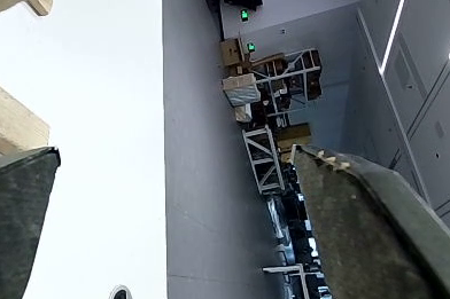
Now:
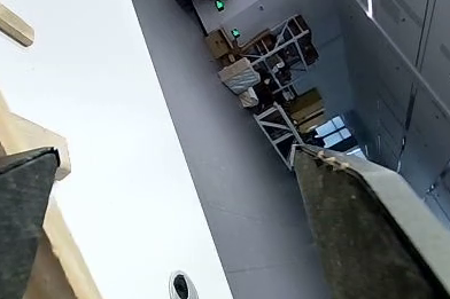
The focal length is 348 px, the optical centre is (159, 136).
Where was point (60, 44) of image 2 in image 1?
[74, 19]
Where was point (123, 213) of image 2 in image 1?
[85, 216]
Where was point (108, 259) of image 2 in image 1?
[55, 263]
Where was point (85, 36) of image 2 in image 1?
[103, 17]
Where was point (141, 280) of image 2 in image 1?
[83, 290]
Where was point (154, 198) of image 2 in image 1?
[122, 205]
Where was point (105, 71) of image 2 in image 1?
[112, 59]
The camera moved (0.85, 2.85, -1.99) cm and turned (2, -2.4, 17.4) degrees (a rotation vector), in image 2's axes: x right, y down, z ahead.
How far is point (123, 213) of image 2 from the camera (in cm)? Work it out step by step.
Same point in image 1: (85, 216)
Lens distortion: small
With the camera's turn undone = (85, 216) rotated by (-2, 2.4, -17.4) degrees = (128, 245)
Shift in y = 245 - 213 = 32 px
Pixels from centre = 245 - 136 = 109 px
Depth = (focal length * move down - pixels from centre * move ahead) / shift = (348 * 2.85 - 109 * (-1.99)) / 32 = (991.8 - (-216.91)) / 32 = 1208.71 / 32 = 37.8 cm
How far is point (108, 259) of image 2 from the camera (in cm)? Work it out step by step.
Same point in image 1: (55, 263)
Lens distortion: small
With the camera's turn undone = (55, 263) rotated by (-2, 2.4, -17.4) degrees = (114, 299)
Shift in y = 299 - 259 = 40 px
Pixels from centre = 299 - 136 = 163 px
Depth = (focal length * move down - pixels from centre * move ahead) / shift = (348 * 2.85 - 163 * (-1.99)) / 40 = (991.8 - (-324.37)) / 40 = 1316.17 / 40 = 32.9 cm
